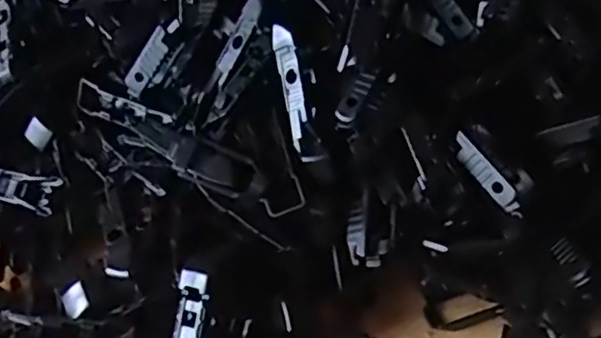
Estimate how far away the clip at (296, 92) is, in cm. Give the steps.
Opposite edges: (273, 24), (314, 161)
True size: about 7.1 cm
Apparent size = sqrt((314 - 273)^2 + (161 - 24)^2) = 143 px
Focal length: about 640 px
Depth = focal length * true size / apparent size = 640 * 7.1 / 143 = 31.8 cm
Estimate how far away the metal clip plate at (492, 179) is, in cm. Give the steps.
Opposite edges: (456, 141), (521, 214)
True size: about 4.6 cm
Apparent size = sqrt((521 - 456)^2 + (214 - 141)^2) = 98 px
Depth = focal length * true size / apparent size = 640 * 4.6 / 98 = 30.0 cm
